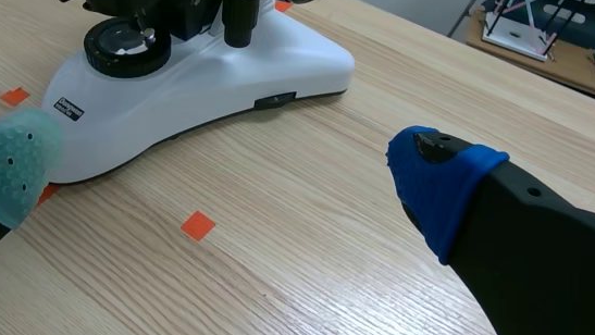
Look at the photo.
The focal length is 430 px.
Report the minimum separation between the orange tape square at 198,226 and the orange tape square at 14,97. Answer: 7.7 inches
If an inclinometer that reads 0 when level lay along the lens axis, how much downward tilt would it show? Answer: 52°
